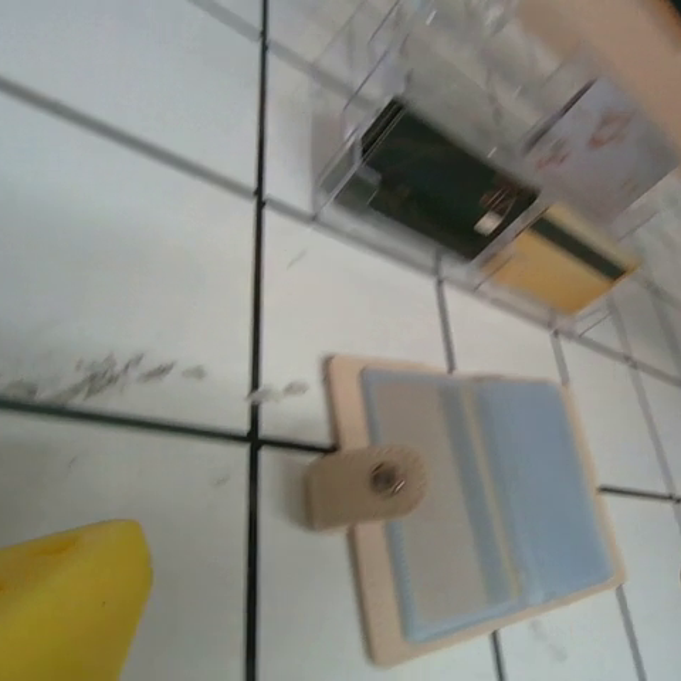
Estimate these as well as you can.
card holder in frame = 1
